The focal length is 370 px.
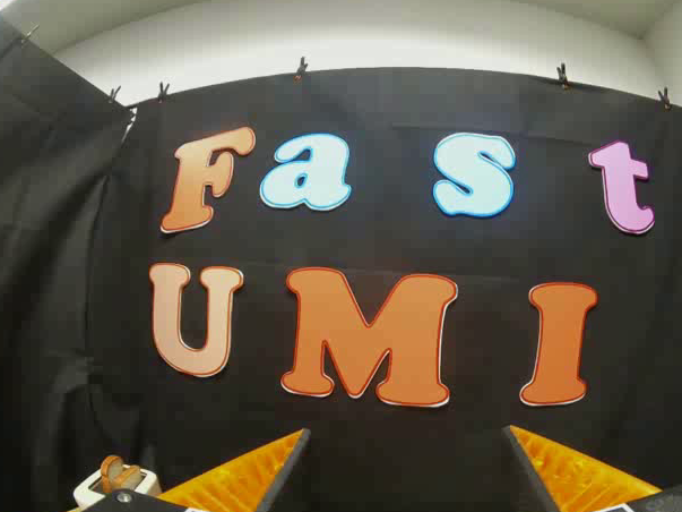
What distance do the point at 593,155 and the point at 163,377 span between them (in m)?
1.230

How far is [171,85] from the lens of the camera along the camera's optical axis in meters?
1.234

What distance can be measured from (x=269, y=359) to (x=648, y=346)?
818 millimetres

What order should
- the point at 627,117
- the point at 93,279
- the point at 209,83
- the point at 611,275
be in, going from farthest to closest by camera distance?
the point at 209,83 → the point at 93,279 → the point at 627,117 → the point at 611,275

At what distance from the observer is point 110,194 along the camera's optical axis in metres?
1.034

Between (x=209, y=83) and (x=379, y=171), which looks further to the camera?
(x=209, y=83)

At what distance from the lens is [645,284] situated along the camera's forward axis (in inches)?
23.37

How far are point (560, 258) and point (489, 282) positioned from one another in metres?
0.165

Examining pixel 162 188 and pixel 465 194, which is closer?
pixel 465 194

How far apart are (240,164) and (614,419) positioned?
113.1 centimetres

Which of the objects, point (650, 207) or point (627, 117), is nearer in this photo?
point (650, 207)

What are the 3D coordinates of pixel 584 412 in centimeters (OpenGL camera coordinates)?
(47.4, -36.0, -56.0)

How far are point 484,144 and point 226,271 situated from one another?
678 millimetres

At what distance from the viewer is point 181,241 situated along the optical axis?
2.989 ft

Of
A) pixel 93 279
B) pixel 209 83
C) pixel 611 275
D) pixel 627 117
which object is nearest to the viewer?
pixel 611 275

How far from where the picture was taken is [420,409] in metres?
0.649

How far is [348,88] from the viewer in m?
0.931

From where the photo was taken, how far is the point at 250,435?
727 millimetres

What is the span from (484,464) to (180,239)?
934 millimetres

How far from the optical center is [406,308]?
70.3 cm

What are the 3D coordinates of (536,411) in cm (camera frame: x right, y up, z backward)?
(37.1, -34.9, -58.8)

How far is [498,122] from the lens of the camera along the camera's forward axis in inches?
31.01

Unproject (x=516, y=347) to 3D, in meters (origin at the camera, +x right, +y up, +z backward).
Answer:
(0.332, -0.200, -0.633)
